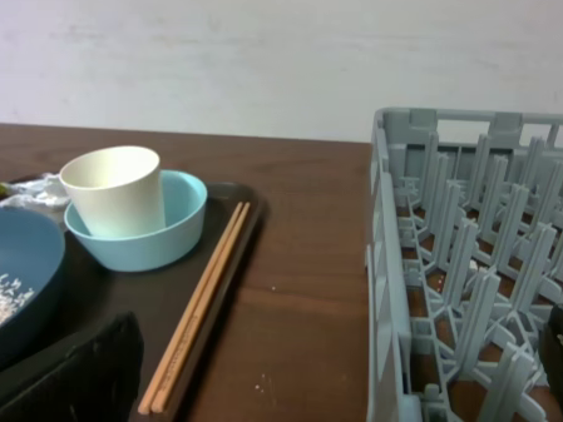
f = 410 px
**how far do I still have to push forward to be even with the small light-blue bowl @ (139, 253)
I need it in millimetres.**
The forward distance from the fingertips along the tool axis to the small light-blue bowl @ (139, 253) is 218 millimetres.

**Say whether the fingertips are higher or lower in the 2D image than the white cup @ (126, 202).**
The fingertips are lower in the 2D image.

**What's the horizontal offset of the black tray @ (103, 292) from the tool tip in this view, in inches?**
Compared with the fingertips, the black tray @ (103, 292) sits off to the side by 7.6 inches left.

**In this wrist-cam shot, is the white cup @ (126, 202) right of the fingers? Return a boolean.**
false

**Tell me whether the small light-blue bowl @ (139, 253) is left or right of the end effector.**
To center on the small light-blue bowl @ (139, 253), the arm must translate left.

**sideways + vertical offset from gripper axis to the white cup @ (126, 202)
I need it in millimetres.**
To center the white cup @ (126, 202) on the tool axis, the gripper moves 168 millimetres left and 68 millimetres down.

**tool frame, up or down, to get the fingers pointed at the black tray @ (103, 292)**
To aim directly at the black tray @ (103, 292), the end effector must shift, in its own frame, down.

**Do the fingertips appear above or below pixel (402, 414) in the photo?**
The fingertips appear above pixel (402, 414) in the photo.

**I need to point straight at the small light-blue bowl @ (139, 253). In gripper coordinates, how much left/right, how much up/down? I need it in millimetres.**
The sideways and vertical offset from the gripper's axis to the small light-blue bowl @ (139, 253) is 167 millimetres left and 116 millimetres down.

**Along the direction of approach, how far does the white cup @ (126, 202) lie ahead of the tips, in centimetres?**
To be level with the white cup @ (126, 202), the gripper must still advance 21.8 centimetres.

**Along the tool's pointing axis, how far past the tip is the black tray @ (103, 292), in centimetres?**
The remaining forward travel before the fingers are even with the black tray @ (103, 292) is 19.7 centimetres.

